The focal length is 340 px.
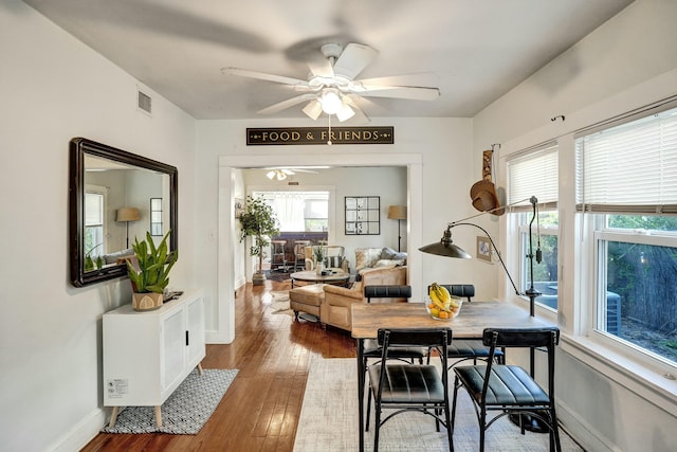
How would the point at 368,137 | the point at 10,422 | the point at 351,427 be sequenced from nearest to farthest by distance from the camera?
the point at 10,422 < the point at 351,427 < the point at 368,137

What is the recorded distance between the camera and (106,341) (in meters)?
2.33

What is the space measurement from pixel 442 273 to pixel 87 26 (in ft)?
12.1

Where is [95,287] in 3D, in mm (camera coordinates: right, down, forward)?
(-1660, 420, 2344)

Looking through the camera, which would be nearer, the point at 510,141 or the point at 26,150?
the point at 26,150

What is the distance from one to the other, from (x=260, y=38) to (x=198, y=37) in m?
0.38

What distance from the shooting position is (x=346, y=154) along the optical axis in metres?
3.85

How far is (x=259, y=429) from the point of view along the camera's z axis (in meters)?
2.38

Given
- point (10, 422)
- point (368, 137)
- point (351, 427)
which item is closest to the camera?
point (10, 422)

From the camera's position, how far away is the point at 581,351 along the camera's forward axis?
2.09 metres

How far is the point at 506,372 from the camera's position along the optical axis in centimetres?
207

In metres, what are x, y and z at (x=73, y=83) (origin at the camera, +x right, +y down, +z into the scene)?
(-1.64, -0.89, 2.12)

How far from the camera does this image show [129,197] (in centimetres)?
269

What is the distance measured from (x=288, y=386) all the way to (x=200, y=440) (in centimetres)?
86

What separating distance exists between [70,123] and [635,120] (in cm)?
317

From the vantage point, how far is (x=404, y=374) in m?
2.09

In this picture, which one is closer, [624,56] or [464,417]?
[624,56]

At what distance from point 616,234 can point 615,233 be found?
0.01m

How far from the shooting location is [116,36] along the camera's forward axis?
6.97 ft

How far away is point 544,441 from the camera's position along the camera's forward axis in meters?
2.18

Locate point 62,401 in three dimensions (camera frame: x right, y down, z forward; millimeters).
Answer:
(-1651, 1052, 2053)

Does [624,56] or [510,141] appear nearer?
[624,56]

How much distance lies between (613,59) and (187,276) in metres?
3.96
